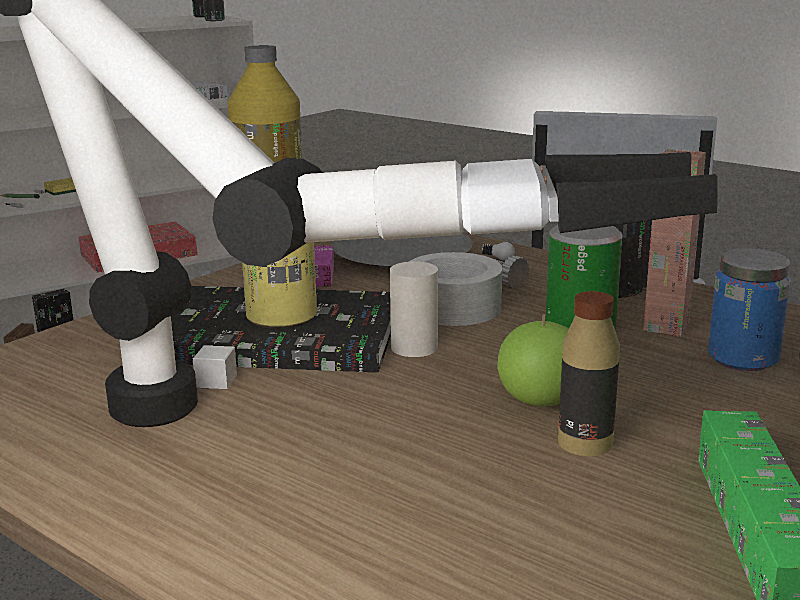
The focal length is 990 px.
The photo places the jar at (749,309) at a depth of 92.9 centimeters.
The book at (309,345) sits 97.5 centimeters from the camera.
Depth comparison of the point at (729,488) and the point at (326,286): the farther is the point at (326,286).
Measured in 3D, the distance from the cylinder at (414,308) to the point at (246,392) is 18.3 centimeters.
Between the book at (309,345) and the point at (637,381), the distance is 31.6 centimeters.
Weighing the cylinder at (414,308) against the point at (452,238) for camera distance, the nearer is the cylinder at (414,308).
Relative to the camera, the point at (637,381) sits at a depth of 93.8 centimeters.
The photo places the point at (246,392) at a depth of 92.7 centimeters.
